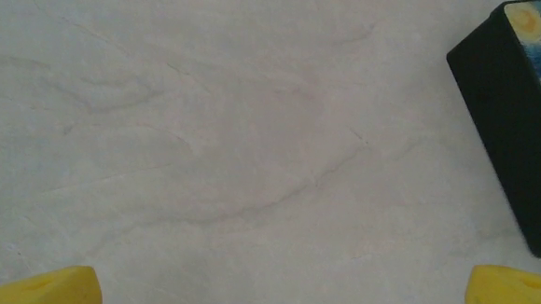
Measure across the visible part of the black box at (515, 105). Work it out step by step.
Physical size ≈ 21.0 cm
Edges: (515, 2), (515, 215)
Size in pixels = 215 − 2 = 213 px
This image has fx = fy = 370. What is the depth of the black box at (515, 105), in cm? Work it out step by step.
Depth = focal length × physical size ÷ size in pixels = 370 × 21.0 ÷ 213 = 36.5 cm
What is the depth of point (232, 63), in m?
0.36
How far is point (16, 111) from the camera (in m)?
0.30
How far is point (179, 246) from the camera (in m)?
0.29
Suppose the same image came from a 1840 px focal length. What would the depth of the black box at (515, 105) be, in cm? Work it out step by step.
Depth = focal length × physical size ÷ size in pixels = 1840 × 21.0 ÷ 213 = 181.4 cm
